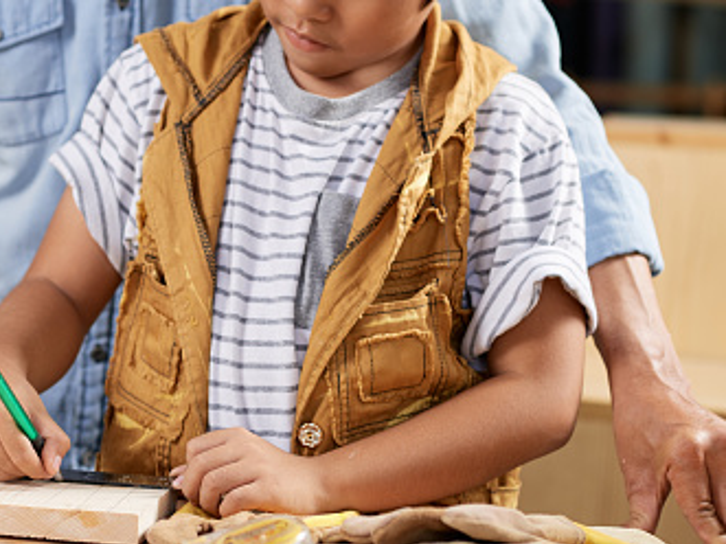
Q1. So how far is the striped shirt at pixel (321,209) from the green pencil at pixel (9,400)? A rough figure will do. Tell me briefly.
A1. 1 foot or so.

Q2. distance from camera to the striped shirt at pixel (321,209)? A rough figure will do. Tell me briefly.
A2. 5 feet.

Q3. In this photo, does the green pencil lie less than 7 feet from the point the shot was taken from?
A3. yes

Q4. Looking at this photo, what's the depth of point (152,277)? A rough figure will do. Tell me briefly.
A4. It's 5 feet away.

Q5. For this image, determine the depth of point (248,457). A rough figure will do. Tell me briefly.
A5. The camera is 4 feet from point (248,457).

